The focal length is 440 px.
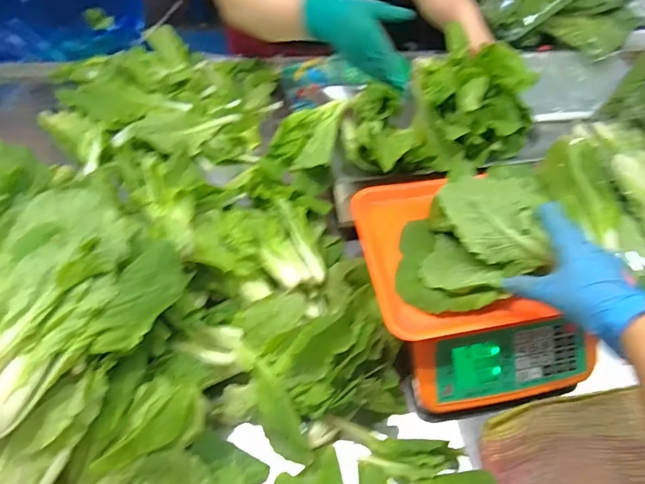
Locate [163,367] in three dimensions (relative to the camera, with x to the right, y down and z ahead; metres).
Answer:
(-0.163, 0.134, 0.474)

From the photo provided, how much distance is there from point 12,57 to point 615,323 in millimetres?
1215

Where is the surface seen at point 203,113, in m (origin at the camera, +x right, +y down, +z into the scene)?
(-0.215, -0.235, 0.882)

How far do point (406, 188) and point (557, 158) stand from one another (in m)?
0.198

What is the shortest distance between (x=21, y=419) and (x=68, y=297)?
111mm

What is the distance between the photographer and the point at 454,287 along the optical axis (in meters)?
0.453

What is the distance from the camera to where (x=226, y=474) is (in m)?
0.459

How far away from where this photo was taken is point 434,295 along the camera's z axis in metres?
0.462

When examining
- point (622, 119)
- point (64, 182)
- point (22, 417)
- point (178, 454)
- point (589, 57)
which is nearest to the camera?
point (22, 417)

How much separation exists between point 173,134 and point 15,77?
0.437 meters

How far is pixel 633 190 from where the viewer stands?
24.15 inches

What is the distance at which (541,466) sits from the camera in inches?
17.44

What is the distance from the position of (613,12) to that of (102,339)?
120.6cm

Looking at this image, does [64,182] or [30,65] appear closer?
[64,182]

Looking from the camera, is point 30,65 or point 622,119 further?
point 30,65

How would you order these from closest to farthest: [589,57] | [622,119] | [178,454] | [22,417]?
1. [22,417]
2. [178,454]
3. [622,119]
4. [589,57]

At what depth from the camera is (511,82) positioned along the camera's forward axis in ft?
1.966

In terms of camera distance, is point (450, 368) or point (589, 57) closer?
point (450, 368)

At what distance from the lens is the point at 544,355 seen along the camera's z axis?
0.486 m

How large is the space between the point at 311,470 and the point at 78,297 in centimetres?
29.2

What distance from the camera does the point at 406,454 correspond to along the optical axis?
1.491 feet

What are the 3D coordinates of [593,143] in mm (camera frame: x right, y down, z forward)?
(480, -173, 736)

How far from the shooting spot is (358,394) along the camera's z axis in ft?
1.517
